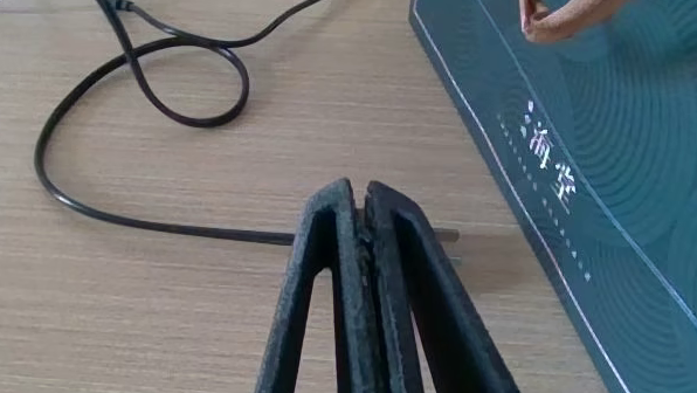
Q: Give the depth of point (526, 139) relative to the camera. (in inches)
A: 12.4
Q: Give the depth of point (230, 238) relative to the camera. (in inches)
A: 12.3
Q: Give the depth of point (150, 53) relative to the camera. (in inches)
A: 16.1
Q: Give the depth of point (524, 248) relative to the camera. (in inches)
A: 12.8
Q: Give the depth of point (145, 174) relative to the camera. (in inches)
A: 13.3
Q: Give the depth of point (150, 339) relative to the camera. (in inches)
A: 10.8
